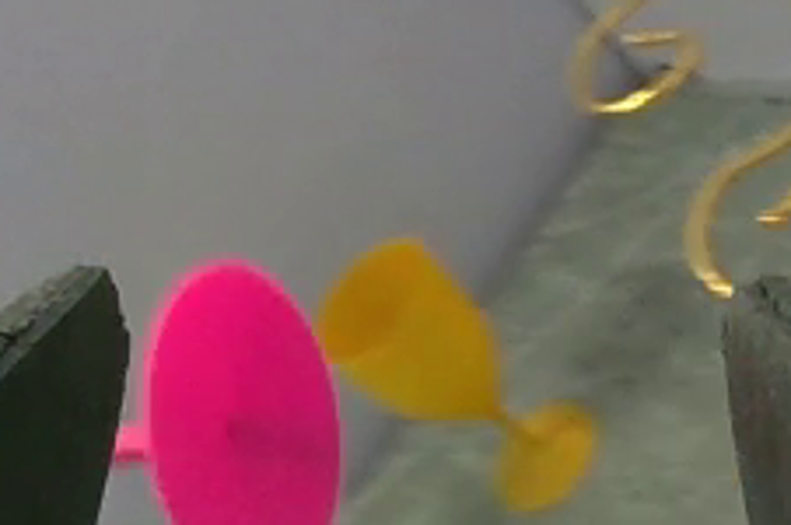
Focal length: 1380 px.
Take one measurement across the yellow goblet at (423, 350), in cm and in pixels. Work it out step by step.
True size ≈ 18.5 cm
Edge pixels: (346, 273), (566, 493)
Size in pixels = √((566 - 346)² + (493 - 273)²) = 311 px
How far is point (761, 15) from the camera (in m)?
0.896
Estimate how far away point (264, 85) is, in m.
0.897
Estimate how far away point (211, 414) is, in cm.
29.7
